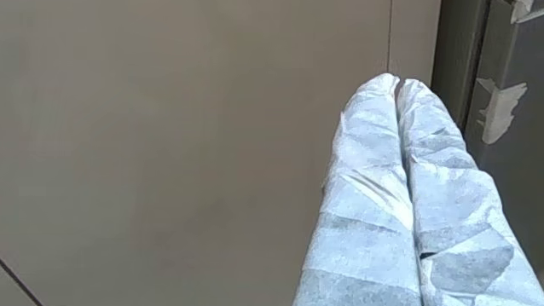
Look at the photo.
Who's farther from the camera here, the surface at column 193, row 199 or the beige cabinet wall located at column 99, row 71?

surface at column 193, row 199

Please tell me the depth of the surface at column 326, row 91 as seen from the camera. Give it in cm.

58.1

Can you tell how far the surface at column 147, row 290 is from the camera in cm?

66.3

Determine whether the surface at column 11, row 233 is located at a distance greater than 120 centimetres from the camera.

No.

need distance the surface at column 114, row 149 to the beige cabinet wall located at column 99, row 71
Give it in cm.

8.4

The surface at column 114, row 149 or the surface at column 498, row 101, which one's closer?

surface at column 114, row 149

